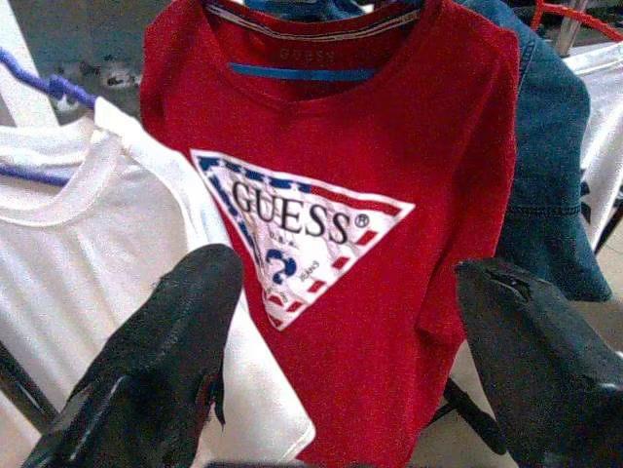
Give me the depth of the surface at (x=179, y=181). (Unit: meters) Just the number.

0.230

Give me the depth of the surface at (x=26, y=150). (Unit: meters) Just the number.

0.232

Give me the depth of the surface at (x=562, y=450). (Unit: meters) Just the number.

0.063

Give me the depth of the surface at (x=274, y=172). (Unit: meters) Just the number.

0.357

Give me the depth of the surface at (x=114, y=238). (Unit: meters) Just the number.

0.264

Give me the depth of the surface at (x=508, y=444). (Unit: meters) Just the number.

0.078

